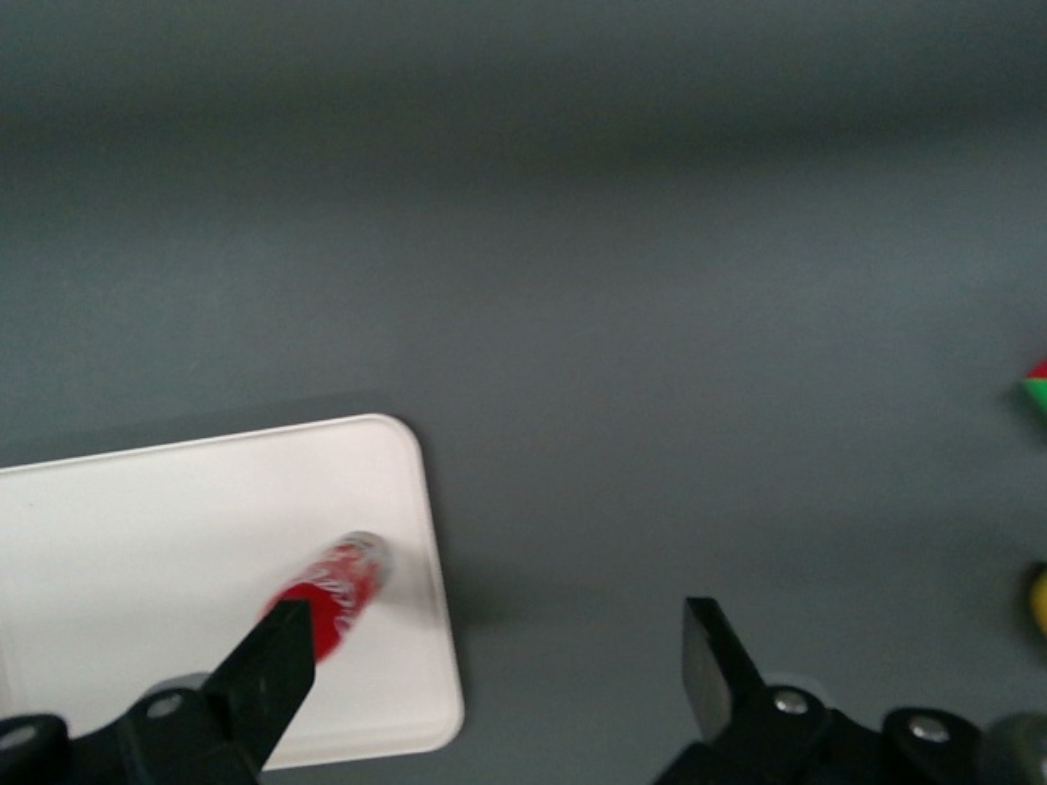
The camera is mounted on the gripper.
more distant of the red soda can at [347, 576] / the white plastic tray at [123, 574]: white plastic tray
